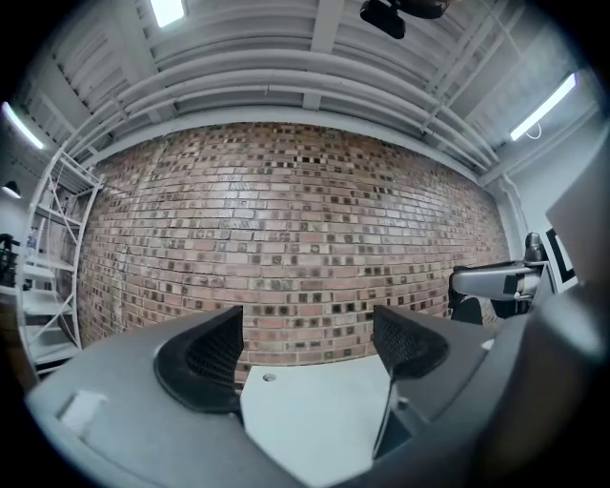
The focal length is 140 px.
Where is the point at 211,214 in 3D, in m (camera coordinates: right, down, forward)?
(-0.507, -0.137, 0.672)

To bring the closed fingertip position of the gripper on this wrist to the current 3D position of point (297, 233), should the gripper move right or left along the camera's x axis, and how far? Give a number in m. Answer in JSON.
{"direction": "left", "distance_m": 0.053}

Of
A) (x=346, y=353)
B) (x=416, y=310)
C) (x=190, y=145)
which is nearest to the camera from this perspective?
(x=346, y=353)

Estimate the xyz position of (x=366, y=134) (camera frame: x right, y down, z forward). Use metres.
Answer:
(0.513, -0.913, 1.016)

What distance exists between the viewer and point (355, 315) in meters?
0.646

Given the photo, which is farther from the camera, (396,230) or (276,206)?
(396,230)

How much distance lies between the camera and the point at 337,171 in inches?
33.67

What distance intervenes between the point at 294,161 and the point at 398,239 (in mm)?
805

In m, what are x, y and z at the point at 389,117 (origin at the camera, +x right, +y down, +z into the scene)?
(0.977, -1.460, 1.241)

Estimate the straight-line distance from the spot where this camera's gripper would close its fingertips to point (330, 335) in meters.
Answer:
0.645

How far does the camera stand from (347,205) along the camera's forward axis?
79.9 cm

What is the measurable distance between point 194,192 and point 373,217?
1063 mm

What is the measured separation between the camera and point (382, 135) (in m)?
1.052

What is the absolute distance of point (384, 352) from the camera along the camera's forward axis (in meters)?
0.070

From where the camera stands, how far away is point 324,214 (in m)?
0.762

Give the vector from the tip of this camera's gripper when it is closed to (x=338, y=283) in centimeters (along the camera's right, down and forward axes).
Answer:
(14.9, 15.8, 56.8)

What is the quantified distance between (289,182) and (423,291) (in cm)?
106.1

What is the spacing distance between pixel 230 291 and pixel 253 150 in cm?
85.5

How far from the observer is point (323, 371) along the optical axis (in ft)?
1.643

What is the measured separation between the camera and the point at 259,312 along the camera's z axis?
59.4 centimetres

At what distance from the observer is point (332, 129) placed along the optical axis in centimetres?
97.2

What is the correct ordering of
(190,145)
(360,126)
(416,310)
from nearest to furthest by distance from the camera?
(416,310) < (190,145) < (360,126)

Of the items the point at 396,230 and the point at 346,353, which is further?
the point at 396,230

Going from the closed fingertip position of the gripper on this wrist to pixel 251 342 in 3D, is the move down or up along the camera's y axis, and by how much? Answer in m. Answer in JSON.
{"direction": "down", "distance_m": 0.413}

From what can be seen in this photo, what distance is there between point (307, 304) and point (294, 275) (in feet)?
0.480

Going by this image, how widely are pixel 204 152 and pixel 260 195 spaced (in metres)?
0.571

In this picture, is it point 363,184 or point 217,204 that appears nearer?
point 217,204
